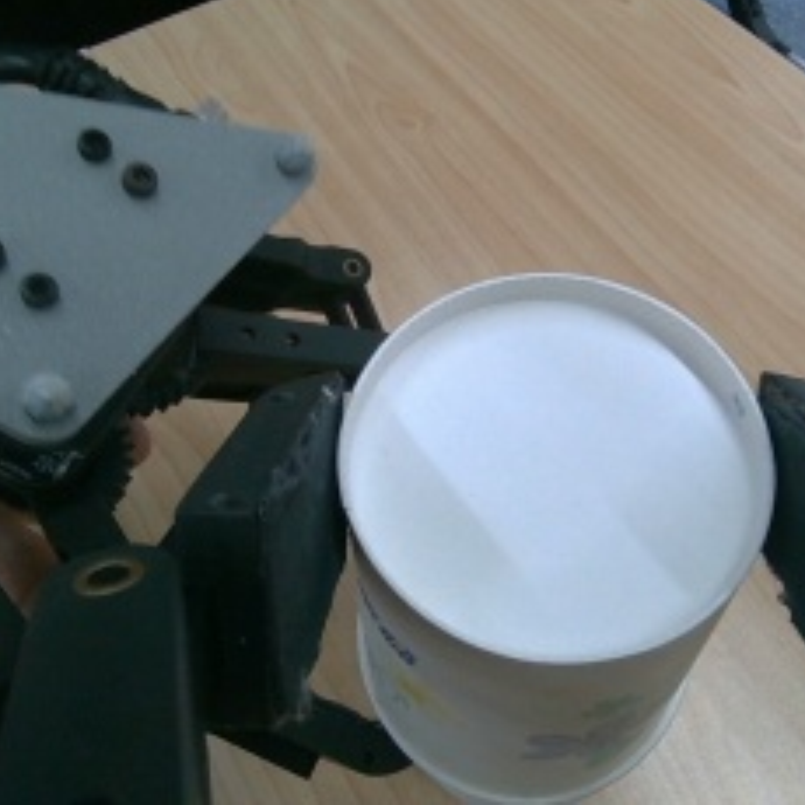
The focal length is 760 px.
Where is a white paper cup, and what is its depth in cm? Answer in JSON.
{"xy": [558, 449], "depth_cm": 8.7}
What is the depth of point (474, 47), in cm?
43.2
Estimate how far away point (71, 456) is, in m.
0.138
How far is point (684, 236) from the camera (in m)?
0.359
